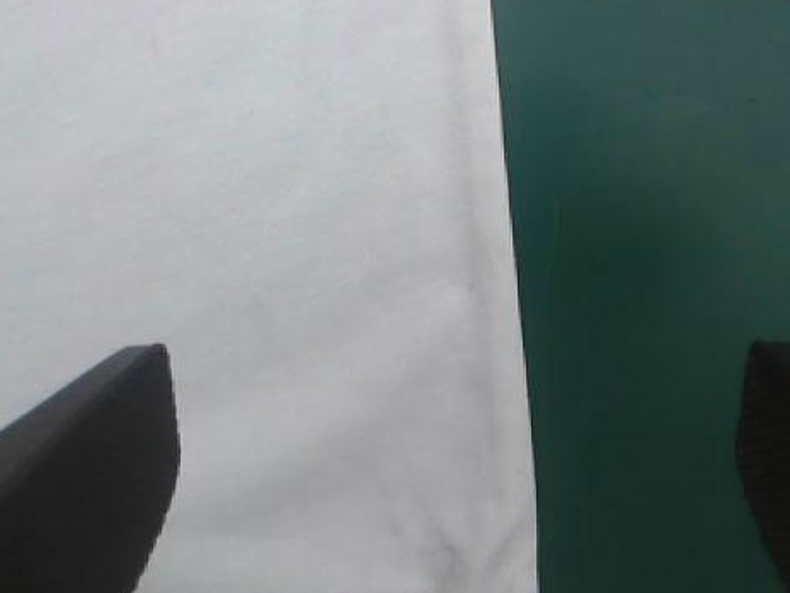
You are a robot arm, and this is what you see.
1. Question for the scene: gripper goes 8 centimetres ahead in its facing direction — is the cloth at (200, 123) still beyond it? Return a boolean.
True
2. Which way is the cloth from the fingertips, left or right, and how far? A rough figure will do. Don't use digits.
Left by seven centimetres
